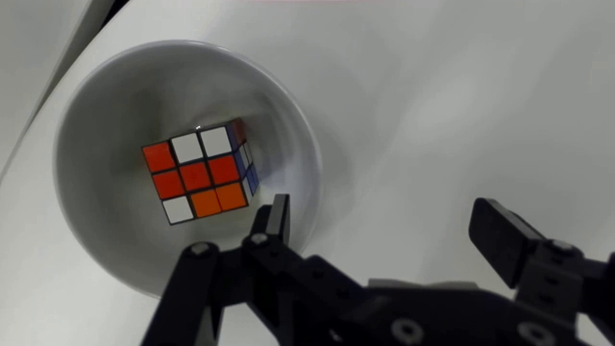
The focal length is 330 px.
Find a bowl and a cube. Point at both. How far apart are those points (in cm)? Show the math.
Bowl: pixel (171, 87), depth ≈ 22.8 cm
Cube: pixel (202, 168), depth ≈ 20.4 cm
Difference across the image ≈ 6.4 cm
Depth difference = 22.8 - 20.4 = 2.4 cm
Distance = √(difference across the image² + depth difference²) = √(6.4² + 2.4²) = 6.8 cm
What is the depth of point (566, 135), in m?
0.256
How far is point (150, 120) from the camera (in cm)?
23.7
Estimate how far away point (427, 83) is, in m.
0.251
